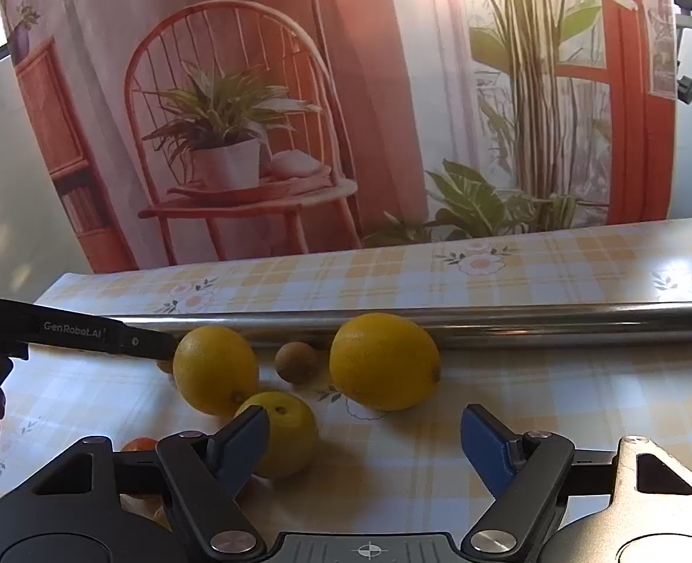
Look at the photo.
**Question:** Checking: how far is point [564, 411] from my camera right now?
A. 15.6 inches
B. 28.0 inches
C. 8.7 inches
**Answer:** C. 8.7 inches

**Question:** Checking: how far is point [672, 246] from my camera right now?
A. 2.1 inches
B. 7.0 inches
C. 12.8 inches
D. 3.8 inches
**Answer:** C. 12.8 inches

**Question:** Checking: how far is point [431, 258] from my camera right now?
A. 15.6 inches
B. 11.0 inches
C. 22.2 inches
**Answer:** A. 15.6 inches

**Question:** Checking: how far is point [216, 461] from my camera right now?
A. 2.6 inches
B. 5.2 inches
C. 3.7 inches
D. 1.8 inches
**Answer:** C. 3.7 inches

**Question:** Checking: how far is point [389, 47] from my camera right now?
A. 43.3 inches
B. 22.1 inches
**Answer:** B. 22.1 inches

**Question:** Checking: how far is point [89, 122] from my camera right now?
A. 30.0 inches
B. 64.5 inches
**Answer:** A. 30.0 inches

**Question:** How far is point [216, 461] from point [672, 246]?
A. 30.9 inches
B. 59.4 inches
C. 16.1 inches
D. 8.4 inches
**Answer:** C. 16.1 inches

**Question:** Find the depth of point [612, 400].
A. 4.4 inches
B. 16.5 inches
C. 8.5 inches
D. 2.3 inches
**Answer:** C. 8.5 inches

